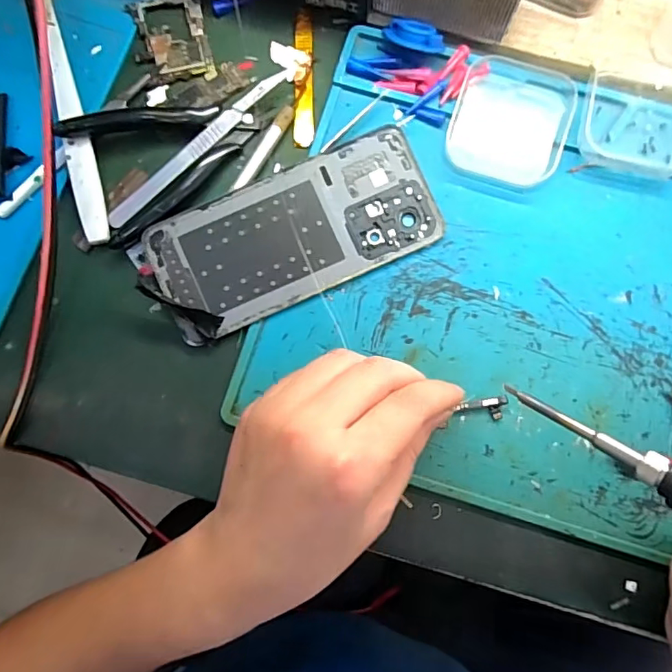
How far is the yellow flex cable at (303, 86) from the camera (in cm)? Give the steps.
Edges: (304, 8), (303, 148)
True size across the line of sight ≈ 8.4 cm
Size in the image = √((304 − 303)² + (148 − 8)²) = 140 px
Focal length ≈ 510 px
Depth = focal length × true size / size in the image = 510 × 8.4 / 140 = 30.6 cm
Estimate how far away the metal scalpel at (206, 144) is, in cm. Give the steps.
Edges: (108, 221), (298, 65)
True size across the line of sight ≈ 14.2 cm
Size in the image = √((298 − 108)² + (221 − 65)²) = 246 px
Depth = focal length × true size / size in the image = 510 × 14.2 / 246 = 29.4 cm
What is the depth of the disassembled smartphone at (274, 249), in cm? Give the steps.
Edges: (143, 292), (419, 171)
True size across the line of sight ≈ 16.8 cm
Size in the image = √((419 − 143)² + (292 − 171)²) = 301 px
Depth = focal length × true size / size in the image = 510 × 16.8 / 301 = 28.5 cm
